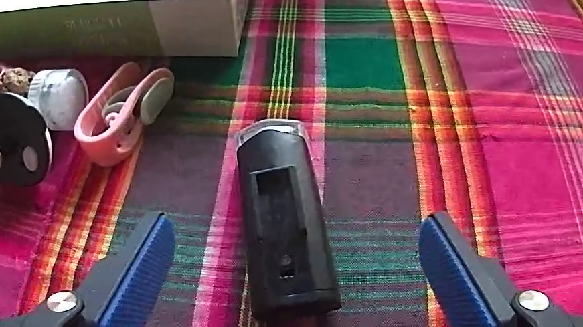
Query: Suppose the image is cut down the middle and the two halves trade places. Would the black disc at (13, 146) then sit in the right-hand half?
Result: Yes.
Query: Which of the black oblong gadget at (286, 219) or the black disc at (13, 146) leaves more empty space between itself and the top of the image?
Result: The black oblong gadget.
Query: Moving sideways, through which edge could the black disc at (13, 146) leave the frame only after the longer trip: left or right?
Result: Right.
